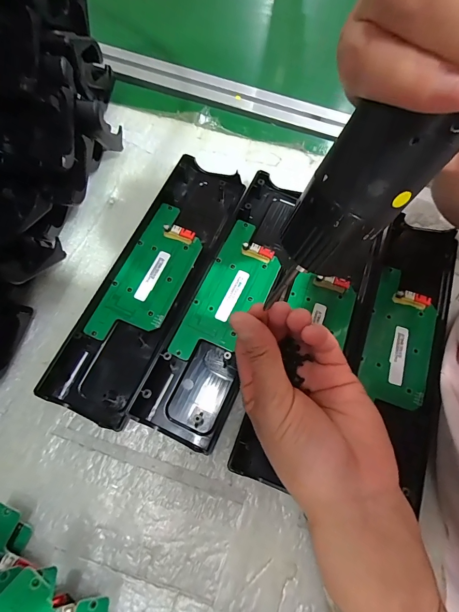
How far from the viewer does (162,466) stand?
24.4 cm

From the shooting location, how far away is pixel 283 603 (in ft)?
0.715

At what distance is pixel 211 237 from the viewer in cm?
31.0

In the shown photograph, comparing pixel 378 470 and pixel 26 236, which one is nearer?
pixel 378 470

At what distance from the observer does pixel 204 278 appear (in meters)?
0.289

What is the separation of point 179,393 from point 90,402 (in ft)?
0.216

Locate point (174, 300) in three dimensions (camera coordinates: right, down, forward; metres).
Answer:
(-0.047, -0.004, 0.281)

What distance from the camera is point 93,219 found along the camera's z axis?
1.042 feet

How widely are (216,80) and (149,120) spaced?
106 mm

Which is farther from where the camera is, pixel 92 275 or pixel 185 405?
pixel 92 275

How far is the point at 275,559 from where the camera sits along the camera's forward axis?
22.5 cm

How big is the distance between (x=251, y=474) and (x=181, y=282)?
16.1 centimetres

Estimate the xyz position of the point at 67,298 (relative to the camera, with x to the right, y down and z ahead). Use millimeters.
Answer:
(-140, -6, 288)

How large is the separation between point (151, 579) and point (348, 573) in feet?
0.437

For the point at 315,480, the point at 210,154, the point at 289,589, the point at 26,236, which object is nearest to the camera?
the point at 315,480

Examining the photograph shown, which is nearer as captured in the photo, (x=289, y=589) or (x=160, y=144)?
(x=289, y=589)

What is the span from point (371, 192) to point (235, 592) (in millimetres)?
253

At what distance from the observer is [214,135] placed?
365 millimetres

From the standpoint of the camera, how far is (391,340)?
0.901 ft

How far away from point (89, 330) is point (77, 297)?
0.038m

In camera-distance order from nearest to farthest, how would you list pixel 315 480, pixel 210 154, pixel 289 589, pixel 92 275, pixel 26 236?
pixel 315 480, pixel 289 589, pixel 26 236, pixel 92 275, pixel 210 154

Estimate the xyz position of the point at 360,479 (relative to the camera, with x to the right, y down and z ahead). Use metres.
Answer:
(0.064, 0.084, 0.162)

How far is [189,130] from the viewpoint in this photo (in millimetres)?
366
